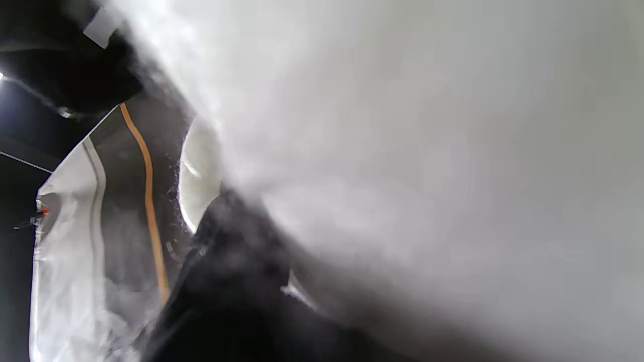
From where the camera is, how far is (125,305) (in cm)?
61.3

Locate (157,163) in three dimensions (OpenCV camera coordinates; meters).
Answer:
(-0.446, -0.082, 0.769)

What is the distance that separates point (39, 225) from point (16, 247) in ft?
7.201

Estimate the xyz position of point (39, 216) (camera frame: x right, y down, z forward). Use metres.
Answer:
(-0.957, 0.083, 0.937)

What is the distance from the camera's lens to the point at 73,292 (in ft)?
2.313

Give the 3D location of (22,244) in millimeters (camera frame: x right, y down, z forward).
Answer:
(-2564, 456, 2354)

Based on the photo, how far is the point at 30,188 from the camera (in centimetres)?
267.6

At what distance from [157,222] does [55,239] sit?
0.458 m

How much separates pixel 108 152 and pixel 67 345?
0.571m

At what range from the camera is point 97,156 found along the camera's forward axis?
92.7cm

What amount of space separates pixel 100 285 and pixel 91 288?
0.101 ft

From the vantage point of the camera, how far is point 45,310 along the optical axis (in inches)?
28.54

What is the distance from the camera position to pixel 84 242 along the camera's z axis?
770mm

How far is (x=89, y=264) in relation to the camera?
722 millimetres

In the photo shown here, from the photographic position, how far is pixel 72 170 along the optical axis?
3.161 ft

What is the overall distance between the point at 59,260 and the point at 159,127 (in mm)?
478

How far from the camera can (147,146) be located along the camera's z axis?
0.827m
